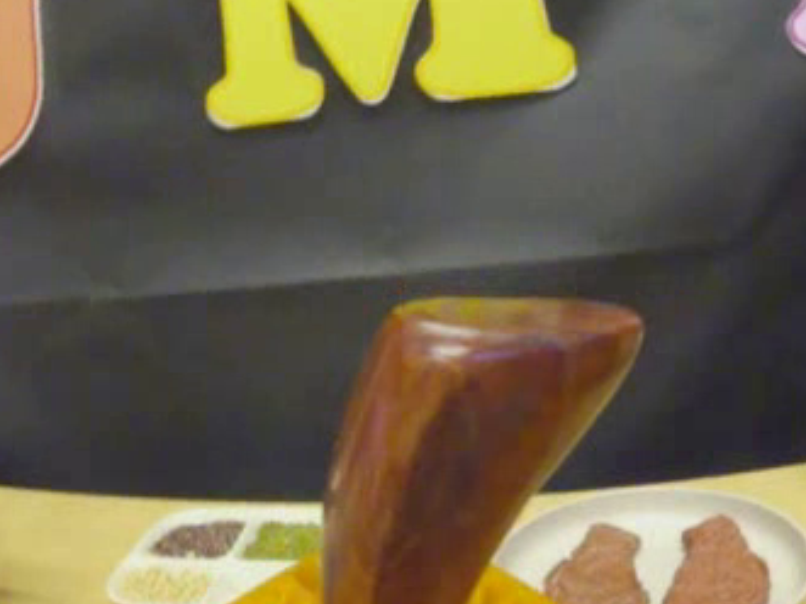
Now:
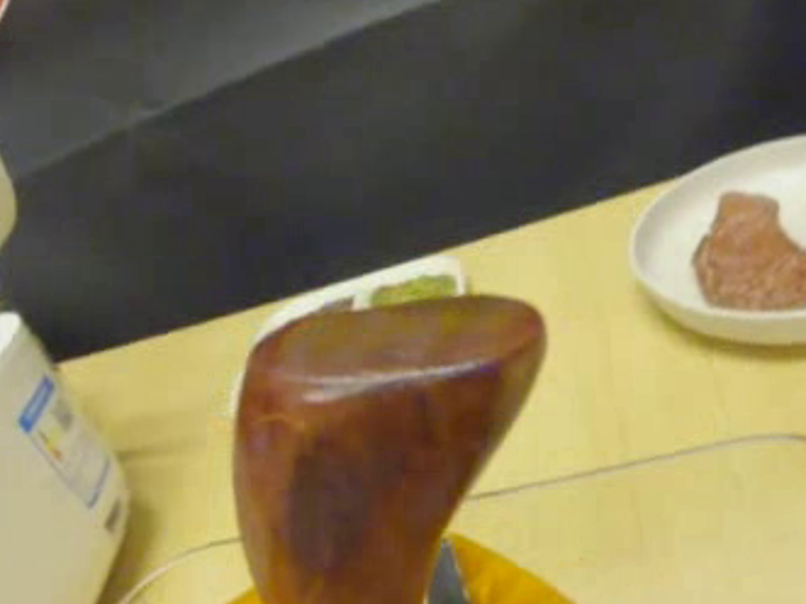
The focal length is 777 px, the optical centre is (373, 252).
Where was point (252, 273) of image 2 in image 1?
[162, 463]
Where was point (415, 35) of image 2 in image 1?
[371, 291]
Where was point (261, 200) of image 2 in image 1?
[186, 398]
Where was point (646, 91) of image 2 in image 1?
hidden
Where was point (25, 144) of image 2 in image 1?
out of view
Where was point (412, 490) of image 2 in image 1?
on the gripper
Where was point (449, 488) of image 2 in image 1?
on the gripper
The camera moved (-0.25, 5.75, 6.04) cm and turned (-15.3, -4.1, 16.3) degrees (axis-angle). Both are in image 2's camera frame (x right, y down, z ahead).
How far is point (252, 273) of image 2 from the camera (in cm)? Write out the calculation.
Same point in image 1: (162, 463)
Lens distortion: too large to triangulate
Depth ~ 78.1 cm
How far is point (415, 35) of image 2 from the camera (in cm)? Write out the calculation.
Same point in image 1: (371, 291)
Lens distortion: too large to triangulate
Depth ~ 67.1 cm
